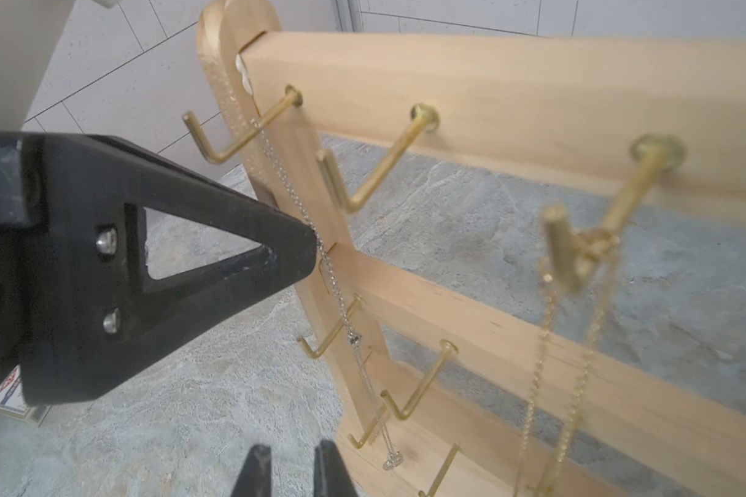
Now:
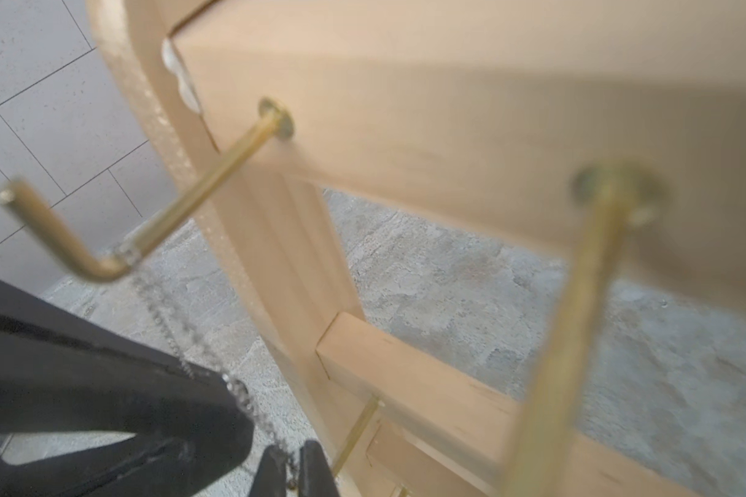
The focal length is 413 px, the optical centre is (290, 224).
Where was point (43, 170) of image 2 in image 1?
hidden
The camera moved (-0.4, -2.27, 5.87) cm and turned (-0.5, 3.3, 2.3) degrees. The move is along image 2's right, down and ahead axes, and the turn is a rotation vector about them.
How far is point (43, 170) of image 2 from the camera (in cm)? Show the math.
Match in image 1: hidden, so can't triangulate
Estimated depth ≈ 50.8 cm
